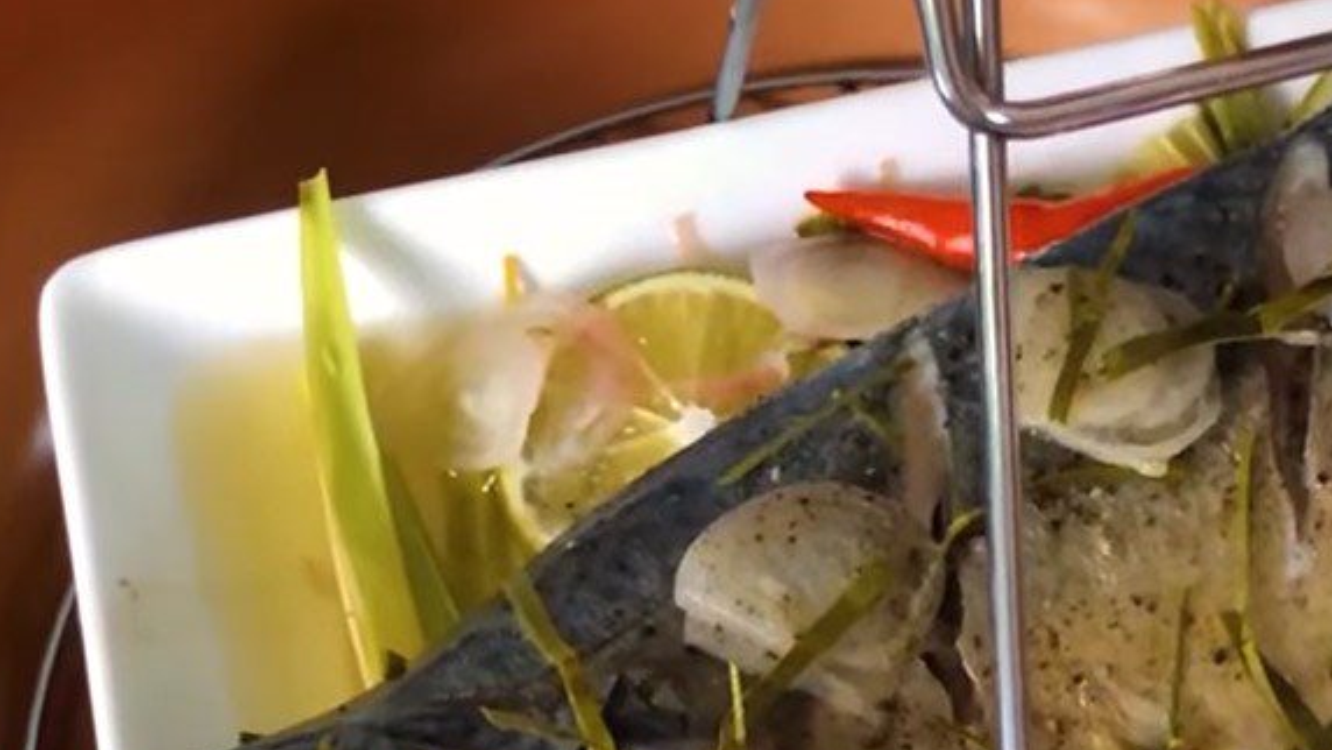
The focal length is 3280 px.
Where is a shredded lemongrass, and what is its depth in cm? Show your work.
Location: (348, 450)
Opposite edges: (306, 185), (380, 674)
Size in pixels = √((380 − 306)² + (674 − 185)²) = 495 px
True size ≈ 7.1 cm
Depth = focal length × true size ÷ size in pixels = 3280 × 7.1 ÷ 495 = 47.0 cm
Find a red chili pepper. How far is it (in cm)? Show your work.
Location: (955, 217)
Opposite edges: (816, 208), (1184, 175)
Size in pixels = √((1184 − 816)² + (208 − 175)²) = 369 px
True size ≈ 5.3 cm
Depth = focal length × true size ÷ size in pixels = 3280 × 5.3 ÷ 369 = 47.1 cm
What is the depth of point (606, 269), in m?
0.485
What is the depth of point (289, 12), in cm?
52.8
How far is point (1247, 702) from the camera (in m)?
0.436
